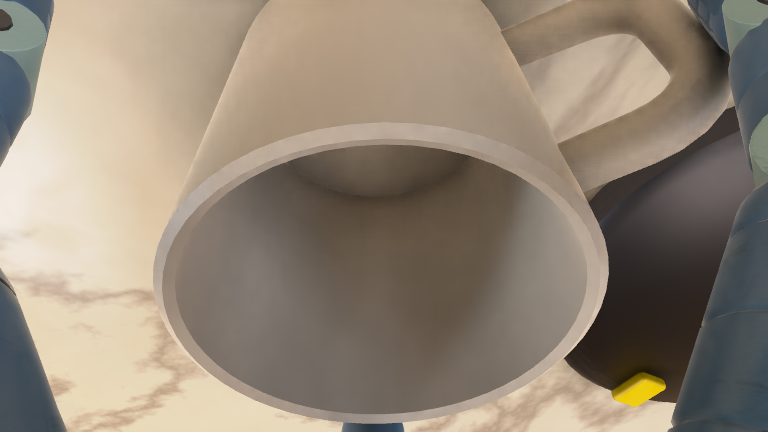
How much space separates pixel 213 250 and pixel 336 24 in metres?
0.06

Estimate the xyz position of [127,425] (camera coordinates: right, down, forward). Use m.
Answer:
(-0.144, 0.118, 0.318)

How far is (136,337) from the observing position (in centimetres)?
26.5

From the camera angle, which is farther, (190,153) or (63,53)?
(190,153)

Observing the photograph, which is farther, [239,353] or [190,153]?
[190,153]

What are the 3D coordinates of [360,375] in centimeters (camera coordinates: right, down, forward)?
(-0.6, 4.2, 15.0)

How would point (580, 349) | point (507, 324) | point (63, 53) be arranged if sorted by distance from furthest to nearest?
point (580, 349) > point (63, 53) > point (507, 324)

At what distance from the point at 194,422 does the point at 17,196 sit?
0.17 m

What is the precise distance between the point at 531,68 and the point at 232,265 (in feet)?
0.36

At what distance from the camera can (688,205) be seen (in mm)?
198

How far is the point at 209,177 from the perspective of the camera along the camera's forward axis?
0.09 m

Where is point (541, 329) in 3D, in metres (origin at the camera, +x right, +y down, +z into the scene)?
(0.037, 0.027, 0.132)

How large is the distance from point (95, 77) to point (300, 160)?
68 mm

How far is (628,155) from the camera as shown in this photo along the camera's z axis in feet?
0.34

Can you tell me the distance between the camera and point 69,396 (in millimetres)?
296

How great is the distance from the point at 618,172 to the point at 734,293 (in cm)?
4.9

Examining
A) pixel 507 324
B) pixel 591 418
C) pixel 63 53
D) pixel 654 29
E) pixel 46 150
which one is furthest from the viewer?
pixel 591 418

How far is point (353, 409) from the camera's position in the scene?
5.62 inches

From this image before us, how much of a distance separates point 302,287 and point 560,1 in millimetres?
112

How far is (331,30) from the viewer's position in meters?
0.12

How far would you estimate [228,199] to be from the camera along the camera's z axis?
0.15 meters

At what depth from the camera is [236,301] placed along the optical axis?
0.14 m

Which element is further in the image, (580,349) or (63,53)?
(580,349)
